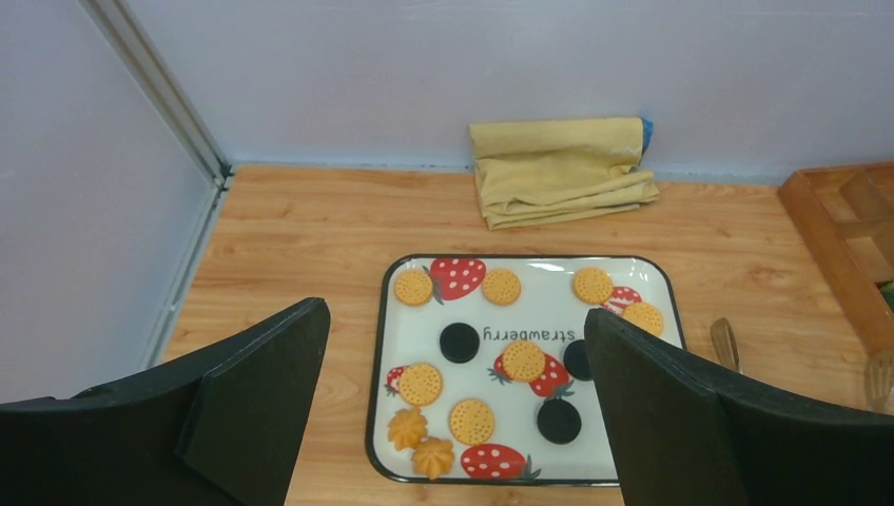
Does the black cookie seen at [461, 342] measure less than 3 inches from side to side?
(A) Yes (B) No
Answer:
A
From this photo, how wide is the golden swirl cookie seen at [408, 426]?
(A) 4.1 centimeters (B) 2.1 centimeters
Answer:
A
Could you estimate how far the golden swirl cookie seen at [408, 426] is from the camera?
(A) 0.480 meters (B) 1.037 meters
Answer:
A
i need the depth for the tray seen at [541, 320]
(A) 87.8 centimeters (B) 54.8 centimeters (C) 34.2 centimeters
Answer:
B
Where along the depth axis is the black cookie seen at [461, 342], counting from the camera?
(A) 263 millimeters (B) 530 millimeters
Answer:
B
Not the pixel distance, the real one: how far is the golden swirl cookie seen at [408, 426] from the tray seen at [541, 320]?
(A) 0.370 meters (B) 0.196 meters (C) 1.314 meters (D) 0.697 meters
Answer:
B
